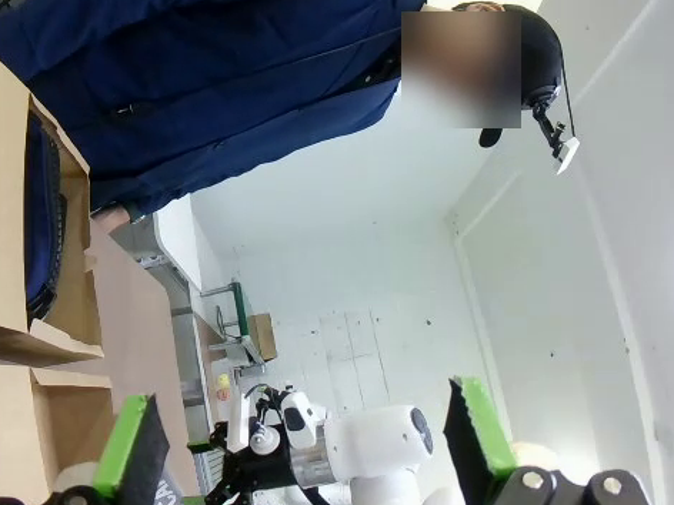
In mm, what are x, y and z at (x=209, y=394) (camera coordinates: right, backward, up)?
(-535, -2090, -602)

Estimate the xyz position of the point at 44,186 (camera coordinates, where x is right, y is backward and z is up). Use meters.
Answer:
(-0.265, -0.418, 0.061)

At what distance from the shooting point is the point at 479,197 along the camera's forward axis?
11.637ft

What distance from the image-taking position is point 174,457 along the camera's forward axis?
39.88 inches

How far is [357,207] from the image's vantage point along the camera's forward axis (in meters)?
3.68

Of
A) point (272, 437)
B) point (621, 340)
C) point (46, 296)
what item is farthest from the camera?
point (621, 340)

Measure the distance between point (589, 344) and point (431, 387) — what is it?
3.792 ft

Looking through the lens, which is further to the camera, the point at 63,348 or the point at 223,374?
the point at 223,374

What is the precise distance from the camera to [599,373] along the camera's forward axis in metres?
2.38

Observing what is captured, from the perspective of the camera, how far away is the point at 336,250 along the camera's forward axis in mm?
3721

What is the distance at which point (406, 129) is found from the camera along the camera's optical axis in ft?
10.07

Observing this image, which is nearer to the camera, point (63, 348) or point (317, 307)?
point (63, 348)

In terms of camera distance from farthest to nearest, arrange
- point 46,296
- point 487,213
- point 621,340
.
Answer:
point 487,213 > point 621,340 > point 46,296

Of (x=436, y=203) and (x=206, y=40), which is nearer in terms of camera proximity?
(x=206, y=40)

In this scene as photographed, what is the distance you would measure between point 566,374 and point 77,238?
2.72 m

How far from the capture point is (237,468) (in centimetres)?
63.2

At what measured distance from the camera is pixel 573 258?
2.58 m

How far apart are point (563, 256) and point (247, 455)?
2.47 meters

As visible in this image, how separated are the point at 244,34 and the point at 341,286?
2.98m

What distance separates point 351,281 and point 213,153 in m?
2.84

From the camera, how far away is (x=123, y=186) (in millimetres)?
817

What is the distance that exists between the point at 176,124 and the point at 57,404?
1.463 ft

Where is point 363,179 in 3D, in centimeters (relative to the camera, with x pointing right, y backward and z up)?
(17.8, -342.1, 48.7)
